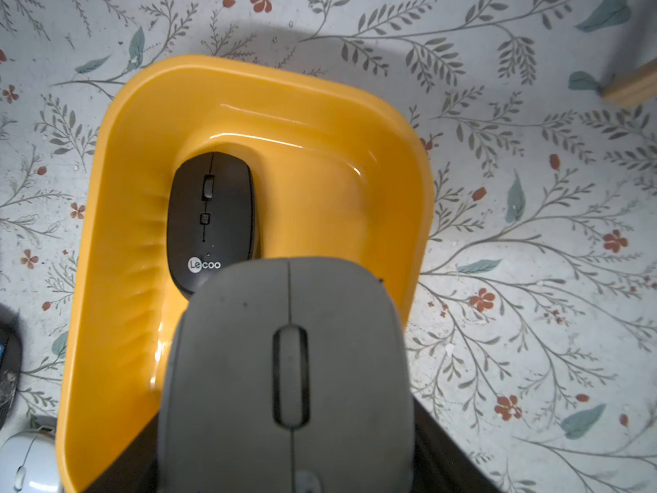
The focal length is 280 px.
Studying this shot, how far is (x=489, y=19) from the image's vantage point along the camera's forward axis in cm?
19.6

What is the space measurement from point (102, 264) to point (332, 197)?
14.3 centimetres

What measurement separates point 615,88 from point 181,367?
0.917 feet

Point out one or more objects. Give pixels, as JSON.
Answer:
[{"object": "grey mouse", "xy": [285, 376]}]

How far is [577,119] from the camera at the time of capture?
206 mm

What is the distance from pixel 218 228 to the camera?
0.541 feet

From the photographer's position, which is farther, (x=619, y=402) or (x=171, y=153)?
(x=619, y=402)

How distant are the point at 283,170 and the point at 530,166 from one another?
0.169 metres

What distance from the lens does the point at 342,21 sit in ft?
0.621

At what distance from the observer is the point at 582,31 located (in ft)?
0.657

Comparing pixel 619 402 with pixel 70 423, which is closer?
pixel 70 423

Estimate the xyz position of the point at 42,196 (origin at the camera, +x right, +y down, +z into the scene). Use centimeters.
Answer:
(-21.8, -3.6, 18.6)

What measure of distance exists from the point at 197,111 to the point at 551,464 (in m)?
0.335

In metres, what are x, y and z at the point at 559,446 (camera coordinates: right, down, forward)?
(0.166, 0.136, 0.226)

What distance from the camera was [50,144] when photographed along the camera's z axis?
18.2 centimetres

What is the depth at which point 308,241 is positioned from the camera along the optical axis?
197mm

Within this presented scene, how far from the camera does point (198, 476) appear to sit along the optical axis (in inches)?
2.29

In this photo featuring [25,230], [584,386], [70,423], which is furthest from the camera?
[584,386]
